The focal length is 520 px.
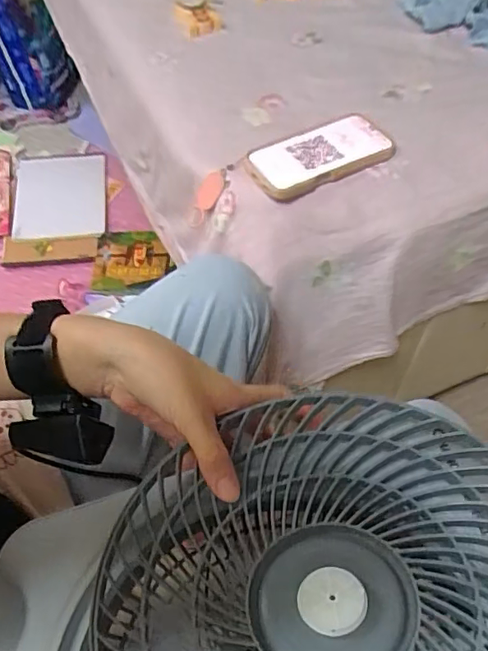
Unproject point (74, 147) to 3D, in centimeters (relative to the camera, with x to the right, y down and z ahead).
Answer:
(-43.3, -39.6, 152.9)

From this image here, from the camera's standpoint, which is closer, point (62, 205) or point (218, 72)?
point (218, 72)

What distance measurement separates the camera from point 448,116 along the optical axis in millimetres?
712

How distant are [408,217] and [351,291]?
0.097m

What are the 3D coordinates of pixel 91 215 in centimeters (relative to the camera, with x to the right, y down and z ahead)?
(-40.4, -24.0, 152.9)

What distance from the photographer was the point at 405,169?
2.144 feet

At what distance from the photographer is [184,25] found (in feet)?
2.755

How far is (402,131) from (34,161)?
110.0cm

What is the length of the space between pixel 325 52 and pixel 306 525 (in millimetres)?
672

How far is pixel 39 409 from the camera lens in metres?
0.350

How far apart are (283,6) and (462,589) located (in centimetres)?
81.5

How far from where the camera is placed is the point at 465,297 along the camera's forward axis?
739mm

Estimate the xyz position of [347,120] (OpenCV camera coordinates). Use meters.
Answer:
(0.117, -0.204, 0.682)

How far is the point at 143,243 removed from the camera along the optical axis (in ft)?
4.060

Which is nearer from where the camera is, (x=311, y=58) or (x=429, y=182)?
(x=429, y=182)

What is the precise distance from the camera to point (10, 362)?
34.5 centimetres

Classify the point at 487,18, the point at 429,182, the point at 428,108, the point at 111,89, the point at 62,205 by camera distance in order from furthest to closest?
the point at 62,205 > the point at 111,89 > the point at 487,18 > the point at 428,108 > the point at 429,182

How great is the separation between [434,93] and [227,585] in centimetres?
66.8

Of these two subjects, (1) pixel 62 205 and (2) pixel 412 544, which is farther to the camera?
(1) pixel 62 205

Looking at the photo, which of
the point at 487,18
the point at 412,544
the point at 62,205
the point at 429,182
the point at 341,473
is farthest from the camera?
the point at 62,205

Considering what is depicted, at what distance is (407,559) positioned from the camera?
0.894ft

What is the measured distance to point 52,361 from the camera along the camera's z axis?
339mm

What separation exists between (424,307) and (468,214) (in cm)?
11.8
